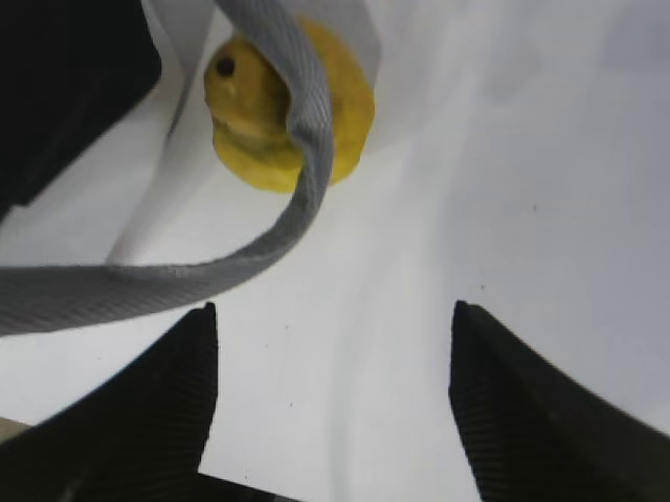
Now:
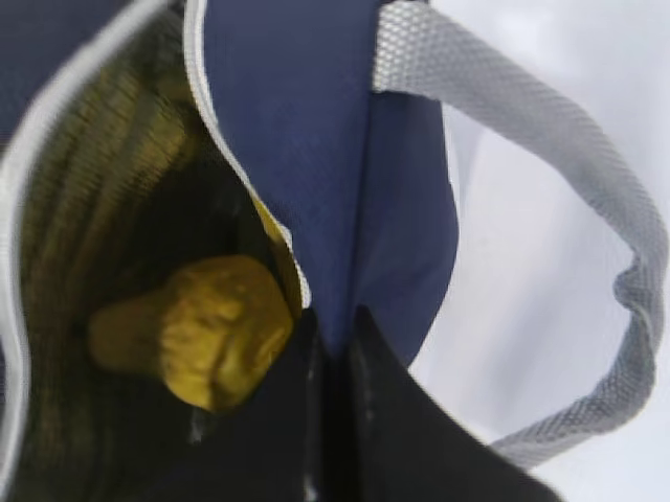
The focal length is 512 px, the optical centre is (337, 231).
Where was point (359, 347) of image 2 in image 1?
on the gripper
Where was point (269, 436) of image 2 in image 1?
on the gripper
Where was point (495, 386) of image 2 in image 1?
[355, 221]
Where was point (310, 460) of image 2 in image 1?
on the gripper
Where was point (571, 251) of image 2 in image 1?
[432, 22]
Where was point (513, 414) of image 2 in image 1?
[380, 251]
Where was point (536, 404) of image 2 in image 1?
[406, 233]
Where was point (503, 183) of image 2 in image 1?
out of view
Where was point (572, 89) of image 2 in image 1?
out of view
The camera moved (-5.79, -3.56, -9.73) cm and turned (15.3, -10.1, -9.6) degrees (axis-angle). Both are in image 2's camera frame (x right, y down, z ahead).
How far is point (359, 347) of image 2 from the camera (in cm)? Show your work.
Match in image 1: it moves with the camera, so can't triangulate
Estimated depth ~ 9.5 cm
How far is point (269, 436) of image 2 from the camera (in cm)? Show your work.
Match in image 1: it moves with the camera, so can't triangulate
Estimated depth ~ 6.9 cm
